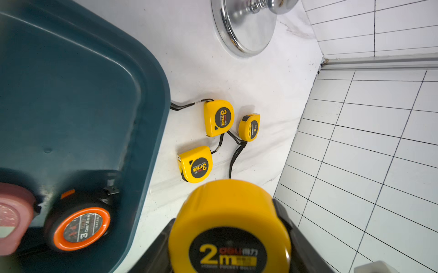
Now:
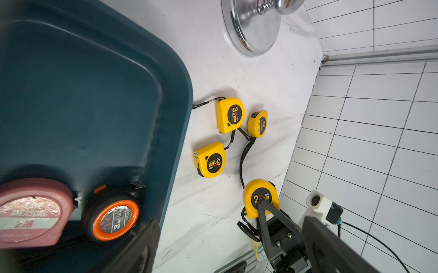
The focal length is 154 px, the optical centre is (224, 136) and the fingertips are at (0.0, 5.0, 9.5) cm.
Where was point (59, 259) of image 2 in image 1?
[15, 270]
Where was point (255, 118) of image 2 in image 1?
[246, 121]
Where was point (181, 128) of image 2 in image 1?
[156, 132]
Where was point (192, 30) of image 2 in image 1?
[177, 27]
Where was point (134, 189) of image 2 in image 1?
[107, 194]
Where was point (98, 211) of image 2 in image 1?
[61, 219]
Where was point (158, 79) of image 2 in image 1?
[137, 78]
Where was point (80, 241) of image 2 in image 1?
[42, 250]
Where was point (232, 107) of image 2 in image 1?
[220, 110]
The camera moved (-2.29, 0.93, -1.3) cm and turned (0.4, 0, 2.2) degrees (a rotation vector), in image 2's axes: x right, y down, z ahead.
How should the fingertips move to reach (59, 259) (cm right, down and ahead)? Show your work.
Same point in image 1: (15, 270)
Lens distortion: small
With the camera's turn undone = (15, 270) rotated by (-0.4, 0, -2.2) degrees = (19, 280)
Disparity in x = 19 - 59 = -40 px
Pixels from centre = 19 - 224 = -205 px
Depth = (focal length · move right - pixels from centre · move ahead) / disparity = (154 · (-2.29) - (-205) · (-1.3)) / (-40) = (-352.66 - 266.5) / (-40) = -619.16 / (-40) = 15.5 cm
Right of the camera ≈ -16.8 cm
Down from the camera ≈ 11.6 cm
Offset = (right, down, depth) - fingertips = (-16.8, 11.6, 15.5) - (0.0, 5.0, 9.5) = (-16.8, 6.6, 6.0) cm
Between the fingers? no
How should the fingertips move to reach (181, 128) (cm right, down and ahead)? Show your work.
Same point in image 1: (156, 132)
Lens distortion: small
With the camera's turn undone = (156, 132) rotated by (-0.4, 0, -2.2) degrees = (156, 136)
Disparity in x = 156 - 181 = -25 px
Pixels from centre = 156 - 224 = -68 px
Depth = (focal length · move right - pixels from centre · move ahead) / disparity = (154 · (-2.29) - (-68) · (-1.3)) / (-25) = (-352.66 - 88.4) / (-25) = -441.06 / (-25) = 17.6 cm
Right of the camera = (x - centre x) · depth / focal length = (181 - 224) · 17.6 / 154 = -4.9 cm
Down from the camera = (y - centre y) · depth / focal length = (128 - 136) · 17.6 / 154 = -0.9 cm
Offset = (right, down, depth) - fingertips = (-4.9, -0.9, 17.6) - (0.0, 5.0, 9.5) = (-4.9, -5.9, 8.1) cm
Between the fingers? no
